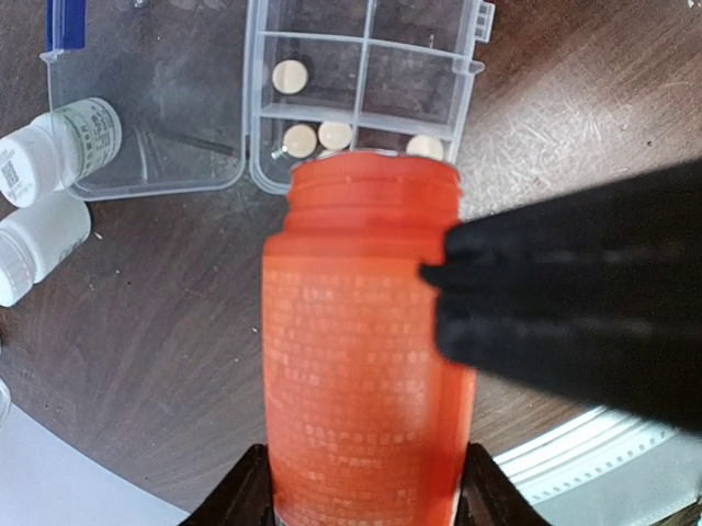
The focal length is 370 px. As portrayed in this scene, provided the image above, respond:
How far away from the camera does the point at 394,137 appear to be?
0.394 ft

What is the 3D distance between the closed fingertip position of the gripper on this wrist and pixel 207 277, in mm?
112

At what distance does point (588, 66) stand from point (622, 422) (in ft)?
0.813

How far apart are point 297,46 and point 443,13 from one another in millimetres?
49

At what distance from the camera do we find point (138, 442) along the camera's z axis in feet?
0.908

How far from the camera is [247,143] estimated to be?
12.4cm

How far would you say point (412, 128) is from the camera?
0.378ft

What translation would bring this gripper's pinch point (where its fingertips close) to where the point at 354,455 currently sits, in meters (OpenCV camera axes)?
(-0.002, -0.019, -0.028)

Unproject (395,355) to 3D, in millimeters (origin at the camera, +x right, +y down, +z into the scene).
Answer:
(6, 14, 64)

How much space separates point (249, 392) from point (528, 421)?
17.8 centimetres

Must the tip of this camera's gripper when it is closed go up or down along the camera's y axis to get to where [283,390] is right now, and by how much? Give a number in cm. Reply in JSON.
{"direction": "up", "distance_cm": 2.9}

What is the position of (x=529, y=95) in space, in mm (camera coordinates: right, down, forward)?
(58, -62, 108)

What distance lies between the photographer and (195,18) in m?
0.098

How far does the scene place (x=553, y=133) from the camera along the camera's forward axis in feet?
0.376

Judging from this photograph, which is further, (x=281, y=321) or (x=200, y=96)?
(x=200, y=96)

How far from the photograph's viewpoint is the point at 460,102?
4.02 inches

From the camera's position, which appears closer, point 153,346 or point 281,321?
point 281,321

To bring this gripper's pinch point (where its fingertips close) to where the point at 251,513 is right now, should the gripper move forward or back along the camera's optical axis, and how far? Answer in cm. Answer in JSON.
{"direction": "back", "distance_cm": 1.8}

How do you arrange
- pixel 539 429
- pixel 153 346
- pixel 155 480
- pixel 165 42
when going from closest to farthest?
pixel 165 42 < pixel 153 346 < pixel 539 429 < pixel 155 480

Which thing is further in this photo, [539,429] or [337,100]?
[539,429]

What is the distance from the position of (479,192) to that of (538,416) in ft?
0.534

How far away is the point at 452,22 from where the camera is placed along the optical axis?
0.097 metres

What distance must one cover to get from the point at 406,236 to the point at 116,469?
479 mm

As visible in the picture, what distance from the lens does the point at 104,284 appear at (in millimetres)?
169

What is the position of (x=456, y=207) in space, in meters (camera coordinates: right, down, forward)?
(0.021, -0.014, 0.076)

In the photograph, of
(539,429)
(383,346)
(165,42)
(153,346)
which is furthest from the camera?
(539,429)

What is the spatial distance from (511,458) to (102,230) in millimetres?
303
